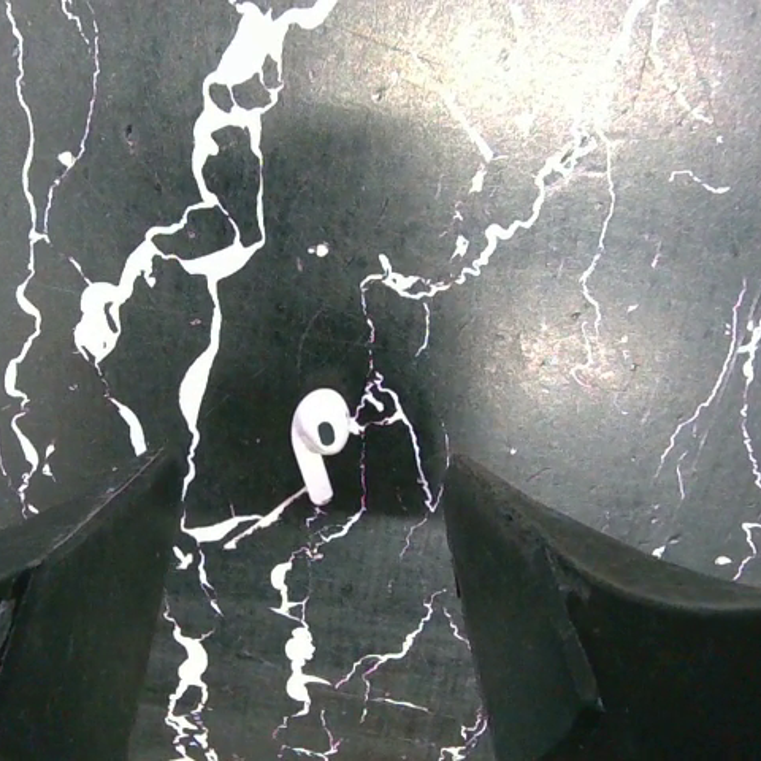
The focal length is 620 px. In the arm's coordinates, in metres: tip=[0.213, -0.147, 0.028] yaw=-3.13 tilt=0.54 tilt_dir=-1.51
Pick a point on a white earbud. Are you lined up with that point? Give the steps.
White earbud: pixel (322, 424)
Spot straight below the gripper: (310, 455)
Gap right in the image ≈ 0.003 m
Gap up in the image ≈ 0.010 m
Image right, in the arm's axes = (cos(yaw), sin(yaw)) = (cos(-3.13), sin(-3.13)) = (-1.000, -0.012)
Image up, in the arm's axes = (-sin(yaw), cos(yaw)) = (0.012, -1.000)
Move = gap right × image right + gap up × image up = 0.003 × (-1.000, -0.012) + 0.010 × (0.012, -1.000) = (-0.003, -0.010) m
New position = tip + move = (0.213, -0.147) + (-0.003, -0.010) = (0.210, -0.157) m
Distance to move = √((-0.003)² + (-0.010)²) = 0.010 m
Lined up (within 0.02 m)? 0.010 < 0.02, so yes
